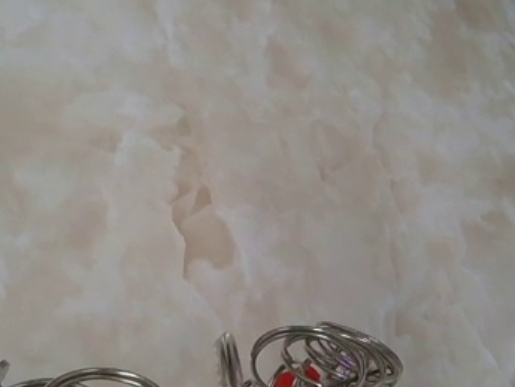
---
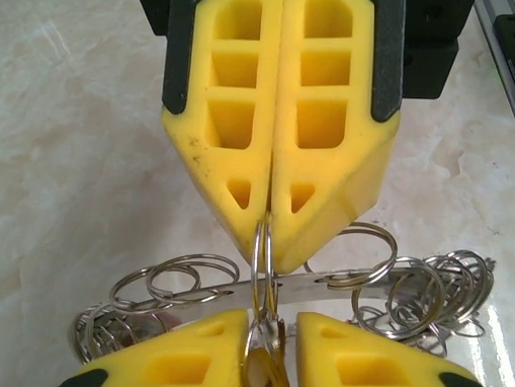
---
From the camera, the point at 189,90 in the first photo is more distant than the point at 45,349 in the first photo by 77 millimetres.
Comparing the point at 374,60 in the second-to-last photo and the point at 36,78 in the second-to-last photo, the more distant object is the point at 374,60 in the second-to-last photo.
